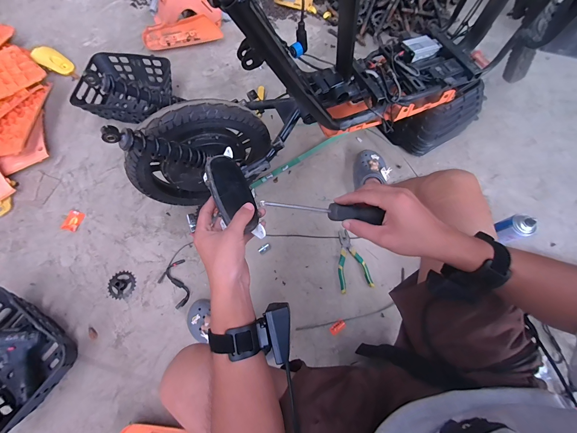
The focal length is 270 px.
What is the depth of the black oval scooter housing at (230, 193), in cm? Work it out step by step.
Edges: (226, 148), (263, 238)
Real size across the view ≈ 14.5 cm
Apparent size = √((263 − 226)² + (238 − 148)²) = 97 px
Distance from the camera = focal length × real size / apparent size = 270 × 14.5 / 97 = 40.4 cm
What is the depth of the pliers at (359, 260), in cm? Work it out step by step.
Edges: (339, 230), (373, 287)
Real size across the view ≈ 21.0 cm
Apparent size = √((373 − 339)² + (287 − 230)²) = 66 px
Distance from the camera = focal length × real size / apparent size = 270 × 21.0 / 66 = 85.9 cm
